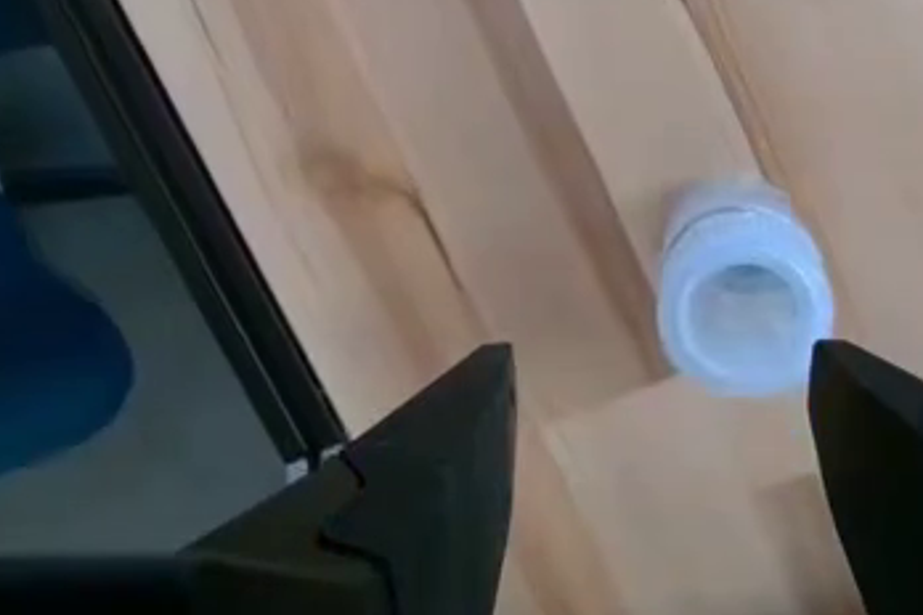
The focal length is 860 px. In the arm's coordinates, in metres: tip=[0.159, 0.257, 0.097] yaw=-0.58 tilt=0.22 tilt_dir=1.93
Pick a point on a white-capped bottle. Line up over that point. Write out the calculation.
White-capped bottle: at (741, 292)
Where the gripper would land: (700, 274)
Offset right in the image ≈ 0.007 m
Offset up in the image ≈ -0.004 m
Image right, in the arm's axes = (cos(yaw), sin(yaw)) = (cos(-0.58), sin(-0.58)) = (0.836, -0.548)
Image up, in the arm's axes = (-sin(yaw), cos(yaw)) = (0.548, 0.836)
Move = offset right × image right + offset up × image up = 0.007 × (0.836, -0.548) + (-0.004) × (0.548, 0.836) = (0.004, -0.007) m
Target = tip + move = (0.159, 0.257) + (0.004, -0.007) = (0.163, 0.250) m
Distance to move = √(0.004² + (-0.007)²) = 0.008 m
Lined up before the move (within 0.02 m)? 0.008 < 0.02, so yes
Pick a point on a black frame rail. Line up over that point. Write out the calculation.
Black frame rail: at (128, 123)
Where the gripper would land: (700, 274)
Offset right in the image ≈ -0.153 m
Offset up in the image ≈ 0.018 m
Image right, in the arm's axes = (cos(yaw), sin(yaw)) = (cos(-0.58), sin(-0.58)) = (0.836, -0.548)
Image up, in the arm's axes = (-sin(yaw), cos(yaw)) = (0.548, 0.836)
Move = offset right × image right + offset up × image up = -0.153 × (0.836, -0.548) + 0.018 × (0.548, 0.836) = (-0.118, 0.099) m
Target = tip + move = (0.159, 0.257) + (-0.118, 0.099) = (0.041, 0.356) m
Distance to move = √((-0.118)² + 0.099²) = 0.154 m
Lined up before the move (within 0.02 m)? 0.154 ≥ 0.02, so no
